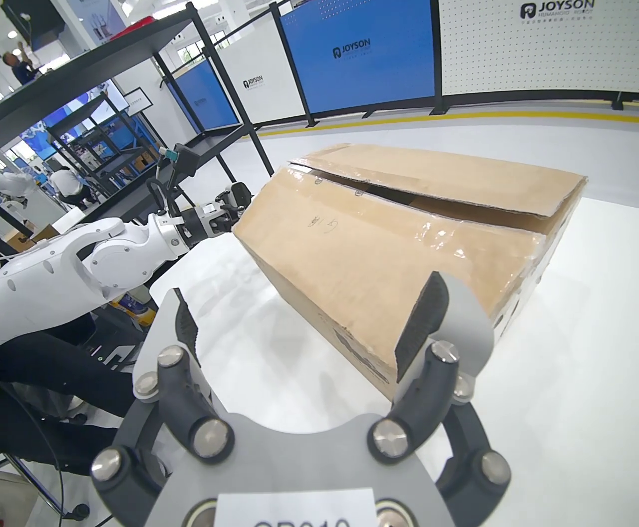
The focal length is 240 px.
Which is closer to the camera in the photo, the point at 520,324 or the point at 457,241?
the point at 457,241

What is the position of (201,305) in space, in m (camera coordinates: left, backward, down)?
(0.220, -0.515, 0.080)

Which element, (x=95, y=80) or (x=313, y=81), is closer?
(x=95, y=80)

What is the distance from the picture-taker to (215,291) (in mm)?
527

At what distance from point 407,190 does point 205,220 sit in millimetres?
314

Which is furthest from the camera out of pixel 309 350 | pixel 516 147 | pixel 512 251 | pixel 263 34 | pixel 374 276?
pixel 263 34

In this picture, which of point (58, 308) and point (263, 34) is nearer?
point (58, 308)

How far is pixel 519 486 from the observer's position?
200 millimetres

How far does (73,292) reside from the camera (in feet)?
1.094

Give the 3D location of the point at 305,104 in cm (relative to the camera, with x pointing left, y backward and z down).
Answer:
(1.4, -276.4, -191.5)

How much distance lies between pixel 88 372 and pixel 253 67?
333.3 cm

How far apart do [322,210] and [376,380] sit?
0.187m

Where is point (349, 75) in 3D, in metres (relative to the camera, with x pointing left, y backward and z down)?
(-0.424, -2.238, -1.871)

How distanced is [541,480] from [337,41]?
2.924 meters

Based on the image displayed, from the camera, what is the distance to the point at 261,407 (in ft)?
1.104

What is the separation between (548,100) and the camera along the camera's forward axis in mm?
1559

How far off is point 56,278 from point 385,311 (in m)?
0.413

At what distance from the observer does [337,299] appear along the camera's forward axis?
0.202 metres

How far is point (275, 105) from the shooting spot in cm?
299.2

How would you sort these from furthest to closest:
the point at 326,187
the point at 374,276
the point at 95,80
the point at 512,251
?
the point at 95,80, the point at 326,187, the point at 374,276, the point at 512,251

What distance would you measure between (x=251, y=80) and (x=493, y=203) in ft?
11.926

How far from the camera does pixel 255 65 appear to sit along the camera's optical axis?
8.870 feet

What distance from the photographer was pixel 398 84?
2.058 meters
